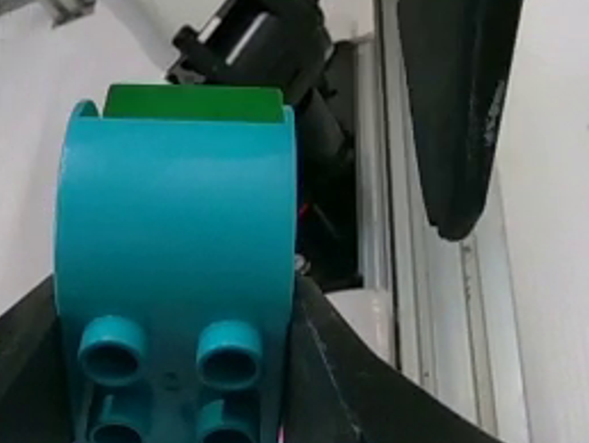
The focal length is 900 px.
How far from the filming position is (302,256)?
1.817 feet

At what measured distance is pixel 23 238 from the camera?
2.268 ft

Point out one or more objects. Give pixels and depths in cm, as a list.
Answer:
- teal brick [172, 286]: 12.0 cm

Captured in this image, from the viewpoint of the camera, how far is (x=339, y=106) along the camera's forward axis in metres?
0.61

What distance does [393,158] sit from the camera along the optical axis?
0.59m

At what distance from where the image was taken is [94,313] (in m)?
0.12

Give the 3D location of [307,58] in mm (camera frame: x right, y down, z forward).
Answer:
(6, -90, 495)

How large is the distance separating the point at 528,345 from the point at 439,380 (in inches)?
1.96

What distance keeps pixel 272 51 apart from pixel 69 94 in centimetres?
34.0

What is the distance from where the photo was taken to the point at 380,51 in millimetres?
644

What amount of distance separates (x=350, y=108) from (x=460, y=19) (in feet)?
1.52

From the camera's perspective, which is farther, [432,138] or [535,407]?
[535,407]

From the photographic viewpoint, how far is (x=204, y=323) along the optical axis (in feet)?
0.40

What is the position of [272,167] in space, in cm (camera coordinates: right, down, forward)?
(-0.3, -0.7, 12.1)

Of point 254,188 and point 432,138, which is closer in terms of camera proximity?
point 254,188

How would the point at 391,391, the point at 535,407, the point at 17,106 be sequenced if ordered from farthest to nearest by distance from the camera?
1. the point at 17,106
2. the point at 535,407
3. the point at 391,391

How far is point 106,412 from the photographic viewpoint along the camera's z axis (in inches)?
4.96

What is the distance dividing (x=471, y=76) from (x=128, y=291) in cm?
6.7
